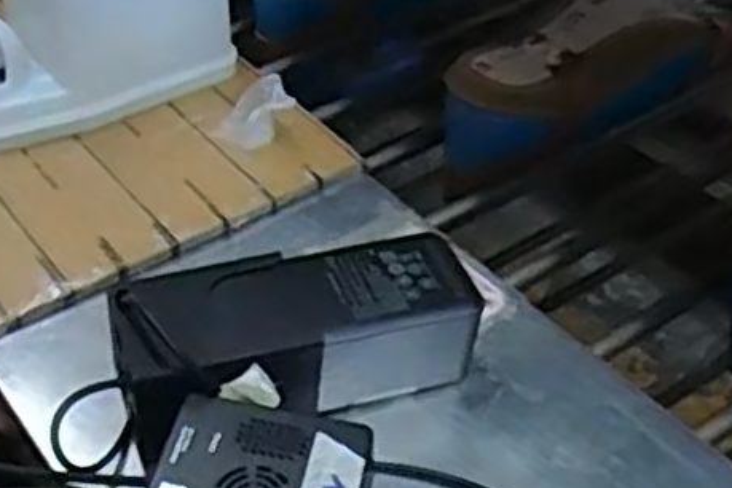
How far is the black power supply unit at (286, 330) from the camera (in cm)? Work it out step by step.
Opposite edges: (121, 383), (473, 283)
Real size ≈ 16.0 cm
Size in pixels = sqrt((473 - 121)^2 + (383 - 283)^2) = 366 px
Focal length ≈ 1060 px
Depth = focal length * real size / size in pixels = 1060 * 16.0 / 366 = 46.3 cm
